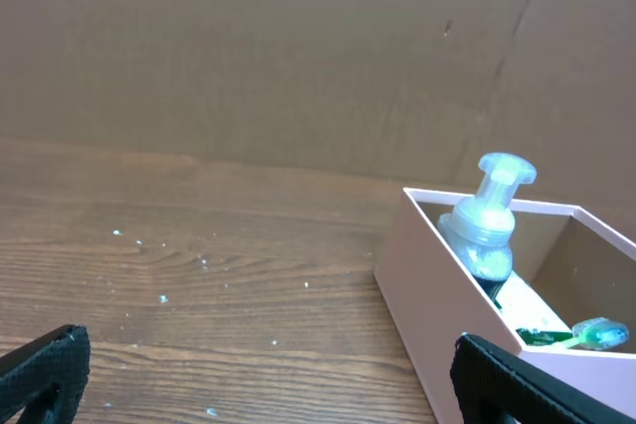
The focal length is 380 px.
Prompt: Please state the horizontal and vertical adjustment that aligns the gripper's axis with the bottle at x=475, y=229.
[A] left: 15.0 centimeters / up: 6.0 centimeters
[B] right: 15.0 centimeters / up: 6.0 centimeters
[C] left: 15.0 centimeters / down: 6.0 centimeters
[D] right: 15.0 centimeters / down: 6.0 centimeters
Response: [D] right: 15.0 centimeters / down: 6.0 centimeters

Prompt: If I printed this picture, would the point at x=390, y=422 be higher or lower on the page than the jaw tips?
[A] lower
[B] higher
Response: [A] lower

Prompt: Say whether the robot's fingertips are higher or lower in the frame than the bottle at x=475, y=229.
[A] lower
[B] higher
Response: [A] lower

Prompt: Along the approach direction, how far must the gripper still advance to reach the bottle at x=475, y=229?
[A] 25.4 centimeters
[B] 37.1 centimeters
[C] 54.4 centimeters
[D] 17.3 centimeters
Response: [D] 17.3 centimeters

